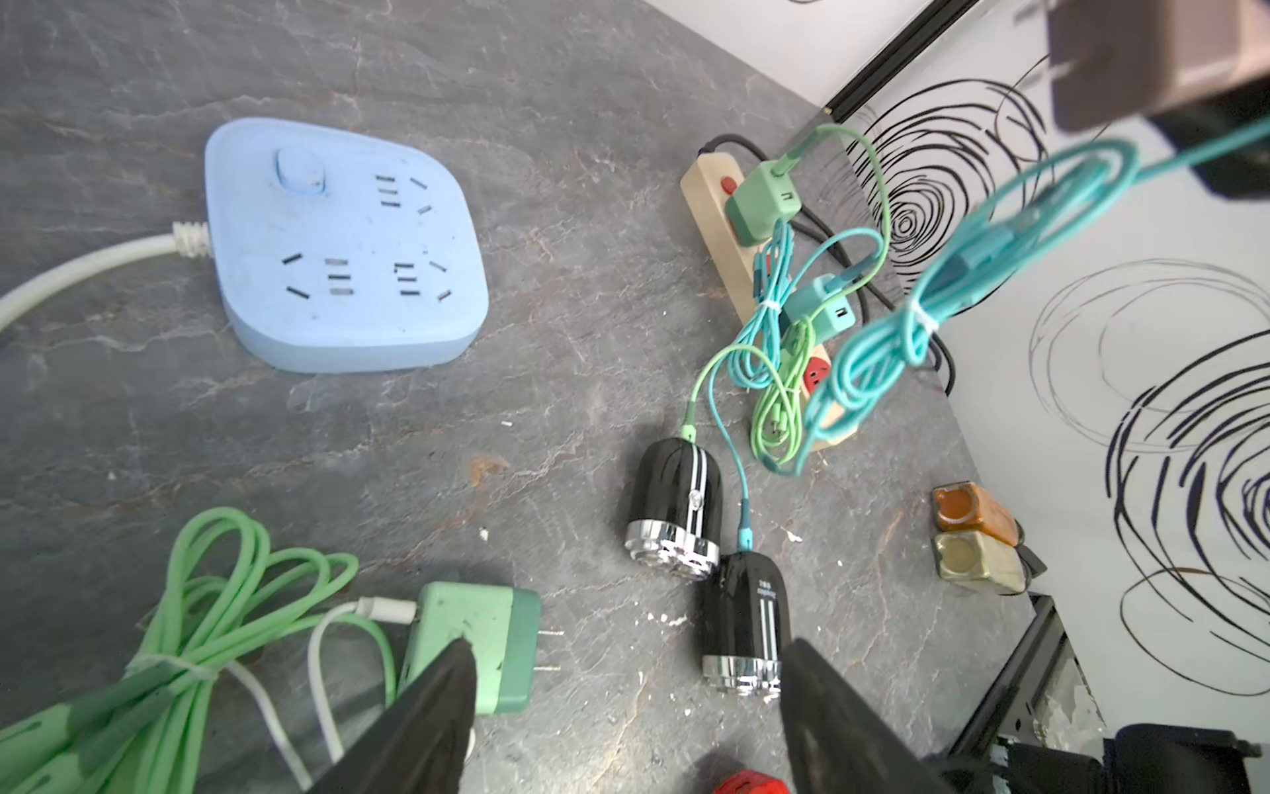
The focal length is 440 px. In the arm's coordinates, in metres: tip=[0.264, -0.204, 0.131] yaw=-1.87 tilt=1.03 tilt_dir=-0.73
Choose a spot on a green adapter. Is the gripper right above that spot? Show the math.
Green adapter: pixel (491, 616)
Spot straight below the gripper: (460, 635)
Gap right in the image ≈ 0.003 m
Gap up in the image ≈ 0.006 m
Image right, in the arm's axes = (cos(yaw), sin(yaw)) = (cos(-1.87), sin(-1.87)) = (-0.295, -0.956)
Image up, in the arm's axes = (-sin(yaw), cos(yaw)) = (0.956, -0.295)
Move = gap right × image right + gap up × image up = 0.003 × (-0.295, -0.956) + 0.006 × (0.956, -0.295) = (0.005, -0.005) m
New position = tip + move = (0.264, -0.204) + (0.005, -0.005) = (0.269, -0.209) m
Length of the move = √(0.005² + (-0.005)²) = 0.007 m
Lined up (within 0.02 m)? 0.007 < 0.02, so yes
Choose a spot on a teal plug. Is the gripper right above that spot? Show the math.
Teal plug: pixel (804, 302)
Spot straight below the gripper: (460, 635)
Gap right in the image ≈ 0.194 m
Gap up in the image ≈ 0.200 m
Image right, in the arm's axes = (cos(yaw), sin(yaw)) = (cos(-1.87), sin(-1.87)) = (-0.295, -0.956)
Image up, in the arm's axes = (-sin(yaw), cos(yaw)) = (0.956, -0.295)
Move = gap right × image right + gap up × image up = 0.194 × (-0.295, -0.956) + 0.200 × (0.956, -0.295) = (0.134, -0.244) m
New position = tip + move = (0.264, -0.204) + (0.134, -0.244) = (0.398, -0.448) m
Length of the move = √(0.134² + (-0.244)²) = 0.278 m
Lined up (within 0.02 m)? 0.278 ≥ 0.02, so no
